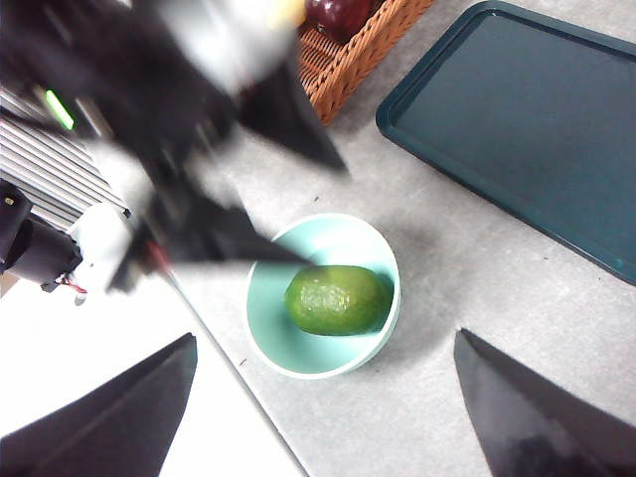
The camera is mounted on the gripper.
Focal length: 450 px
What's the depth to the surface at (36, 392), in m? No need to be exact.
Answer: 0.46 metres
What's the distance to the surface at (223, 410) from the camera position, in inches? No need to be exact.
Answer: 15 inches
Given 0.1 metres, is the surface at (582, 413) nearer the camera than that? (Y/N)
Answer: Y
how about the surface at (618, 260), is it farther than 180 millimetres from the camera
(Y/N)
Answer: Y
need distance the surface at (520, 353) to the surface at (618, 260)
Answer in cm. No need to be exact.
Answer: 9 centimetres
